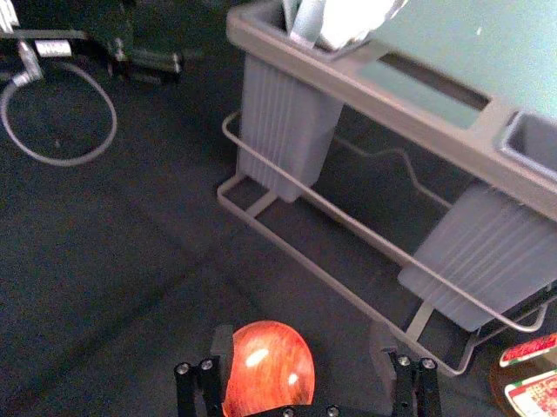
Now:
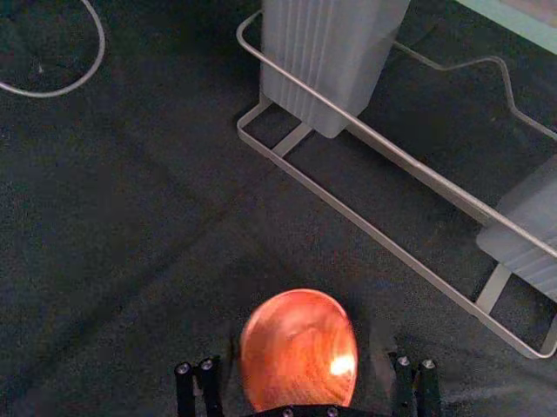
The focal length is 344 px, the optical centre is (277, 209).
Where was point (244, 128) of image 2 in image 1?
[222, 194]
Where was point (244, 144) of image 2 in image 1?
[222, 207]
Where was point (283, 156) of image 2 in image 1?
[254, 217]
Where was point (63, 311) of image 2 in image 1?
[63, 339]
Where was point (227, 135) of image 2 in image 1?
[209, 200]
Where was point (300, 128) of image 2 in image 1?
[267, 195]
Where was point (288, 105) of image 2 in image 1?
[258, 178]
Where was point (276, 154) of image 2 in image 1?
[248, 214]
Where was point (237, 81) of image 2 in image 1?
[218, 158]
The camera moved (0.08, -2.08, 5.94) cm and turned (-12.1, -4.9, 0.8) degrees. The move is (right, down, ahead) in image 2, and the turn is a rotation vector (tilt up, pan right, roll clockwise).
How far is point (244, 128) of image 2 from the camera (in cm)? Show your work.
Match in image 1: (222, 194)
Lens distortion: small
Without the rotation = (222, 194) rotated by (12.1, 4.9, -0.8) degrees = (250, 121)
Shift in y = 121 - 128 = -7 px, too small to triangulate
Depth: about 26.4 cm
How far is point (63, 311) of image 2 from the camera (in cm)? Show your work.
Match in image 1: (63, 339)
Lens distortion: small
Without the rotation = (63, 339) rotated by (12.1, 4.9, -0.8) degrees = (113, 260)
Shift in y = 260 - 311 = -51 px
Pixels from centre = 260 - 209 = 51 px
Depth = (focal length * move down - pixels from centre * move ahead) / shift = (344 * (-2.08) - 51 * 5.94) / (-51) = (-715.52 - 302.94) / (-51) = -1018.46 / (-51) = 20.0 cm
